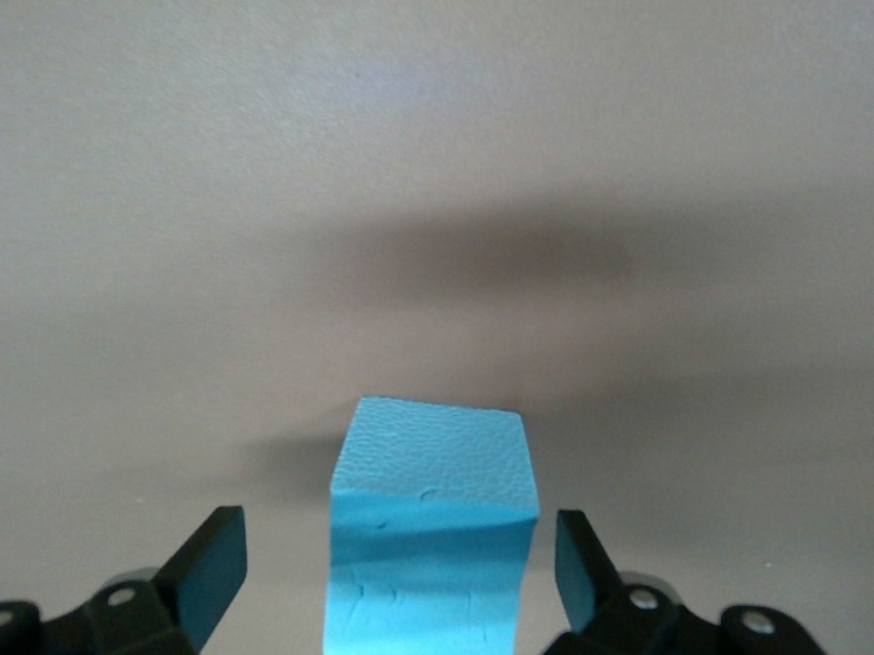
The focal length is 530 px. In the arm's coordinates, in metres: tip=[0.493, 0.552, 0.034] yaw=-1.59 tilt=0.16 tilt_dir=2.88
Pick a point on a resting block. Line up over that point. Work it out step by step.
Resting block: at (434, 508)
Where the gripper would land: (405, 521)
Gap right in the picture: about 0.010 m
Gap up in the picture: about 0.014 m
Picture right, in the arm's axes = (cos(yaw), sin(yaw)) = (cos(-1.59), sin(-1.59)) = (-0.019, -1.000)
Picture up, in the arm's axes = (-sin(yaw), cos(yaw)) = (1.000, -0.019)
Move = gap right * picture right + gap up * picture up = 0.010 * (-0.019, -1.000) + 0.014 * (1.000, -0.019) = (0.014, -0.010) m
Target = tip + move = (0.493, 0.552) + (0.014, -0.010) = (0.507, 0.542) m
Length of the move = sqrt(0.014^2 + (-0.010)^2) = 0.017 m
Already lined up (within 0.02 m)? 0.017 < 0.02, so yes
